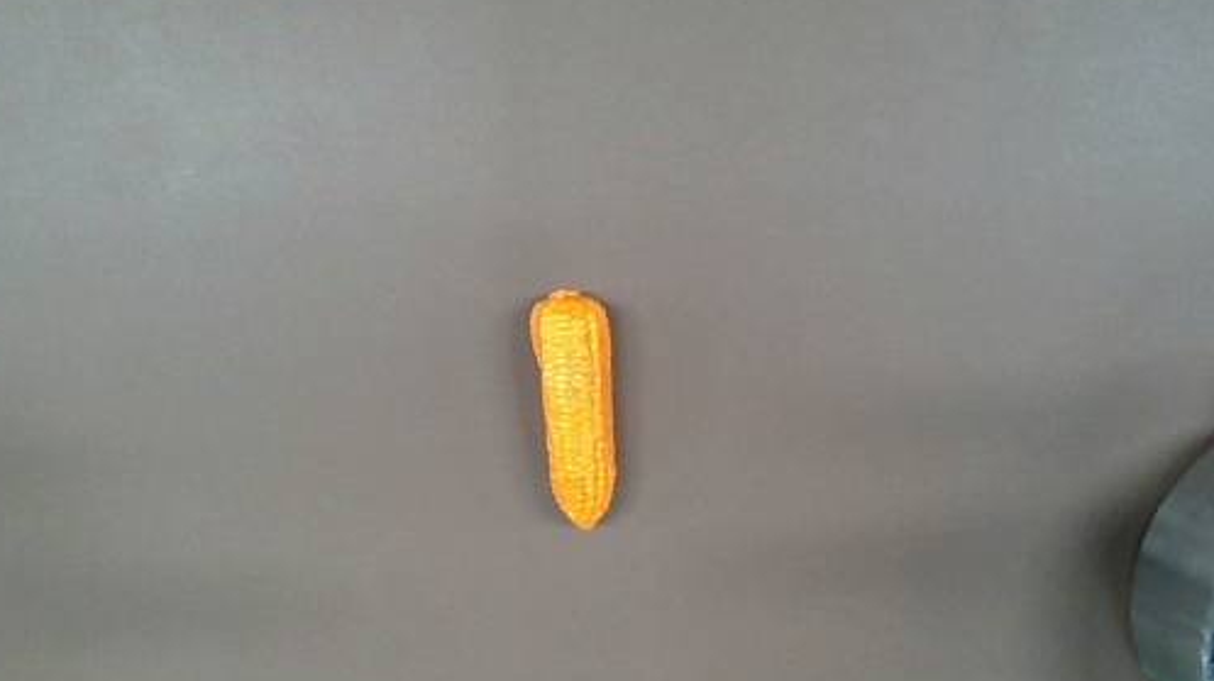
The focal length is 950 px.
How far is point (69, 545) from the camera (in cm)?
58.0
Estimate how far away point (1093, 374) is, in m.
0.540
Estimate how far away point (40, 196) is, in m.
0.530
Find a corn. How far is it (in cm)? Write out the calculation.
Pixel: (572, 335)
Opposite edges: (565, 289), (592, 526)
Span in pixels = √((592 − 565)² + (526 − 289)²) = 239 px
Actual span ≈ 13.4 cm
Distance = focal length × actual span ÷ span in pixels = 950 × 13.4 ÷ 239 = 53.3 cm
